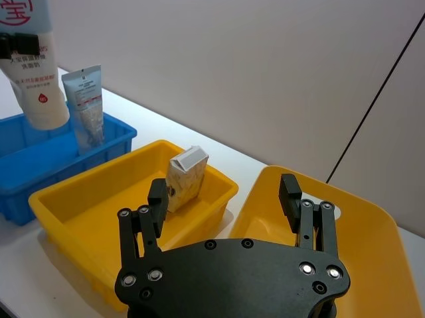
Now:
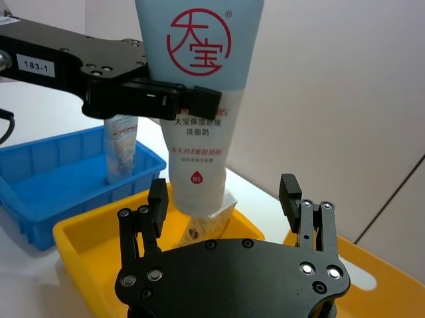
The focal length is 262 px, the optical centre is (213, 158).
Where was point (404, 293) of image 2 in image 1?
[362, 216]
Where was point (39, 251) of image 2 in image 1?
[19, 226]
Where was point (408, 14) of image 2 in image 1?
out of view
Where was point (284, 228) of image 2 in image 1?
hidden
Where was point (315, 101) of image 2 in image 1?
[274, 55]
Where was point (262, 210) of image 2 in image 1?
[236, 167]
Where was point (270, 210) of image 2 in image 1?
[244, 166]
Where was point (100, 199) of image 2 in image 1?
[74, 170]
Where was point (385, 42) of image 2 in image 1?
out of view
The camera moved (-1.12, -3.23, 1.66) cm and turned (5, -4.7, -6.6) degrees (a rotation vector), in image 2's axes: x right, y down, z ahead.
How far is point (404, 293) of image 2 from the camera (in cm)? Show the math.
Same point in image 1: (362, 216)
Lens distortion: small
With the camera's turn undone = (362, 216) rotated by (-5, 4.7, 6.6) degrees = (387, 264)
Parallax in y = 264 - 293 = -29 px
Pixels from centre = 264 - 158 = 106 px
Depth = (focal length * move down - pixels from centre * move ahead) / parallax = (262 * (-3.23) - 106 * 1.66) / (-29) = (-846.26 - 175.96) / (-29) = -1022.22 / (-29) = 35.2 cm
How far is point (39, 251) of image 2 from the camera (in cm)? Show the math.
Same point in image 1: (19, 226)
Lens distortion: small
With the camera's turn undone = (19, 226) rotated by (-5, 4.7, 6.6) degrees = (39, 225)
Parallax in y = 225 - 251 = -26 px
Pixels from centre = 225 - 158 = 67 px
Depth = (focal length * move down - pixels from centre * move ahead) / parallax = (262 * (-3.23) - 67 * 1.66) / (-26) = (-846.26 - 111.22) / (-26) = -957.48 / (-26) = 36.8 cm
